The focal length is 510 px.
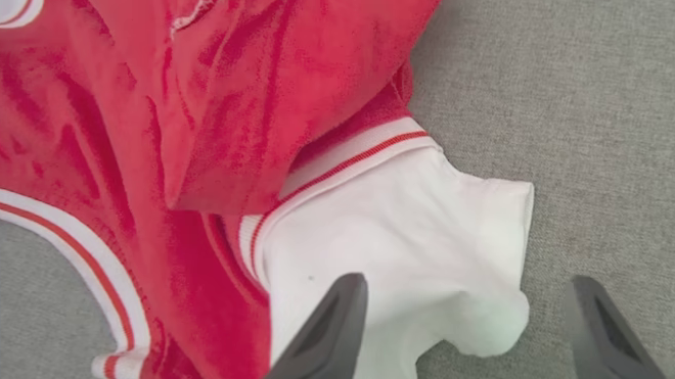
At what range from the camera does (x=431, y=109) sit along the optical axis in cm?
21.0

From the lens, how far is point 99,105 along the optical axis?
0.760 ft

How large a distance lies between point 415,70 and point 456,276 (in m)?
0.11

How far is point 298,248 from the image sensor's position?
0.513 feet

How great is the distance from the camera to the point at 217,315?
0.19 metres

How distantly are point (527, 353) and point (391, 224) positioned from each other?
6.4 cm

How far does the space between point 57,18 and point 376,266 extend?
0.22 meters

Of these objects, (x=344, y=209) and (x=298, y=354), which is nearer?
(x=298, y=354)

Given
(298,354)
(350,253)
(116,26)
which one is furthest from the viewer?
(116,26)

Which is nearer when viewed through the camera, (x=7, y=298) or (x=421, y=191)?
(x=421, y=191)

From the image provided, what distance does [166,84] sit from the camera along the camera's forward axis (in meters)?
0.19

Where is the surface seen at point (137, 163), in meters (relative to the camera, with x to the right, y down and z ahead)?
(-0.072, -0.009, 0.209)

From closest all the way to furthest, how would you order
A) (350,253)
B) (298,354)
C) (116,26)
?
(298,354) < (350,253) < (116,26)

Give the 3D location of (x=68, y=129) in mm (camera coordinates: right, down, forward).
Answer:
(-114, -26, 249)

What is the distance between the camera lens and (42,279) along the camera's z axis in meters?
0.26

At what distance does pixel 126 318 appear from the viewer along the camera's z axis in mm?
219

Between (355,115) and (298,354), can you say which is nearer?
(298,354)

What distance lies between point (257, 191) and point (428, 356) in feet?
0.26

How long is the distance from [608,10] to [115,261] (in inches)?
9.17

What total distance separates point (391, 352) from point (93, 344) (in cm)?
14.4

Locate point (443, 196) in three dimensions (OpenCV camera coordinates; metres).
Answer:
(0.035, 0.002, 0.166)

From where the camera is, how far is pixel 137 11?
0.707 ft

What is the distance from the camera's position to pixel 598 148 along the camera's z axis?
17.6cm
